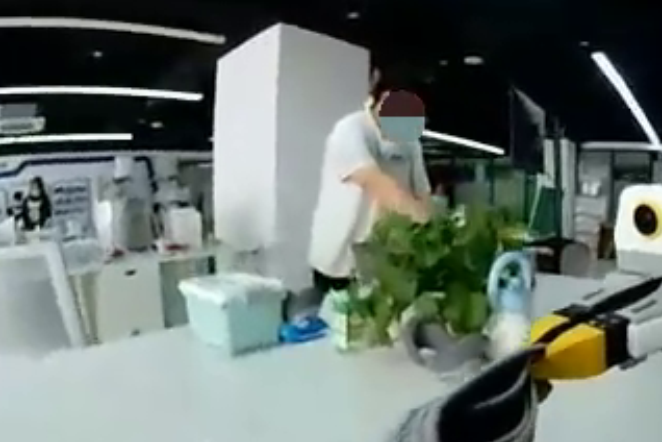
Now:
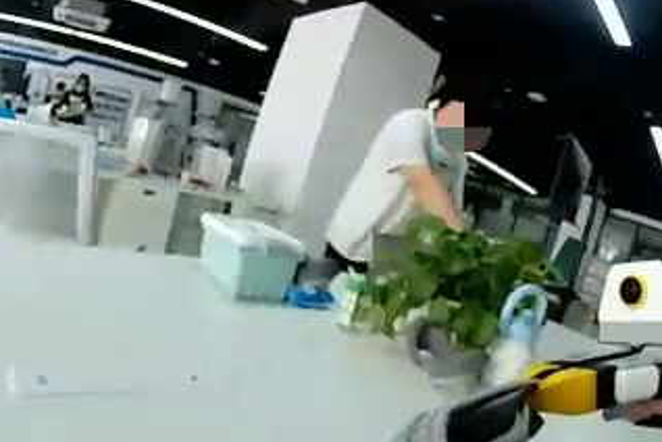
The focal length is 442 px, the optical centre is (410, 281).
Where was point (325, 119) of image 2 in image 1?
[277, 147]
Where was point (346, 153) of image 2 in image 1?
[307, 172]
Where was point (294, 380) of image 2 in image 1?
[304, 417]
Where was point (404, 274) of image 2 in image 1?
[384, 280]
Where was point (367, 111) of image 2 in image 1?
[314, 126]
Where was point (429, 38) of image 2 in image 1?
[352, 37]
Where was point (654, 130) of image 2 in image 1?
[596, 56]
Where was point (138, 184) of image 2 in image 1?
[118, 268]
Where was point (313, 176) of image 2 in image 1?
[282, 204]
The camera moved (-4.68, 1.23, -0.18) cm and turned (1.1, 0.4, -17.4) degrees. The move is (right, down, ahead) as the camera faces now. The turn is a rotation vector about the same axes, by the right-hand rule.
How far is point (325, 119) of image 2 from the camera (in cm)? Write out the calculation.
In image 1: (277, 147)
Lens distortion: too large to triangulate
Estimated depth ≈ 331.0 cm
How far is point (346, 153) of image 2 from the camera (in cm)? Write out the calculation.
In image 1: (307, 172)
Lens distortion: small
With the camera's turn undone = (307, 172) rotated by (-1.1, -0.4, 17.4) degrees = (340, 155)
Disparity in x = 340 − 346 = -6 px, too small to triangulate
Estimated depth ≈ 356.1 cm
